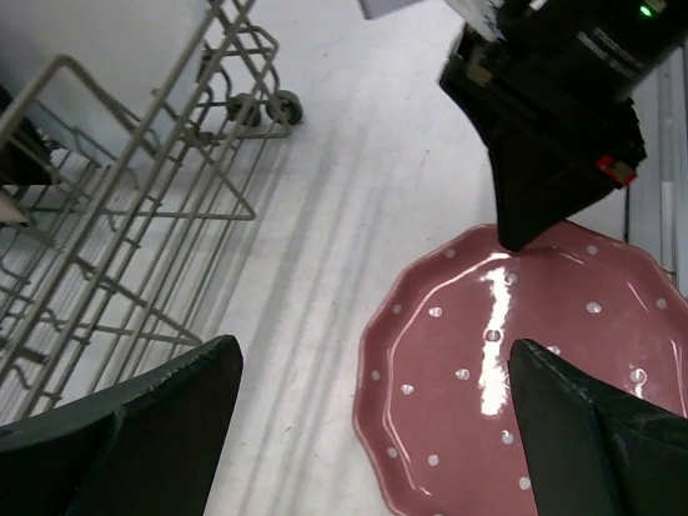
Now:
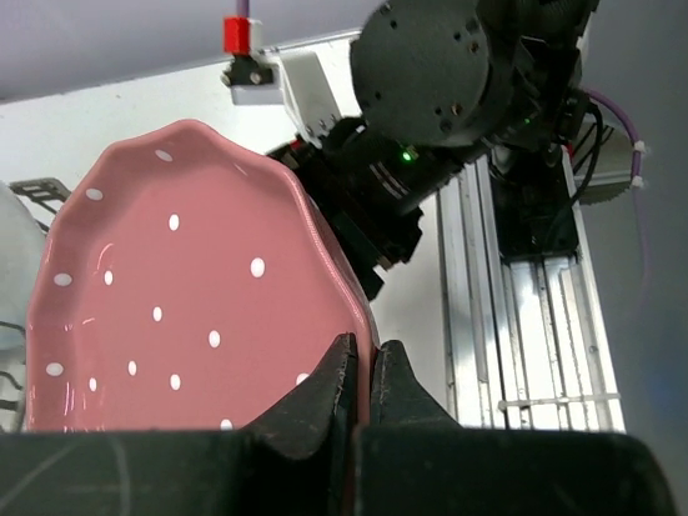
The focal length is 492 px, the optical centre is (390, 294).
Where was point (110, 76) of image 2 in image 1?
out of view
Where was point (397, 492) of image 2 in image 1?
on the gripper
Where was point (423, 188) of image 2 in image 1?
moved
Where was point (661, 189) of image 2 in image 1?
out of view
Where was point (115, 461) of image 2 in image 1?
on the gripper
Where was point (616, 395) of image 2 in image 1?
out of view
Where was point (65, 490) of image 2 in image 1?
on the gripper
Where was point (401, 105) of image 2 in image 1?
out of view
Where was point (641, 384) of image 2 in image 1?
out of view
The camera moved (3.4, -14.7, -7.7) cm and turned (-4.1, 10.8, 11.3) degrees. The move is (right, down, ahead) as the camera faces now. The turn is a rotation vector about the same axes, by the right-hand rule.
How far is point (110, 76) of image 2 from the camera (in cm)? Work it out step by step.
Match in image 1: out of view, so can't triangulate
Depth by eye ≈ 69.7 cm
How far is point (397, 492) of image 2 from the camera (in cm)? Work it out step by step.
Match in image 1: it moves with the camera, so can't triangulate
Depth by eye ≈ 3.2 cm
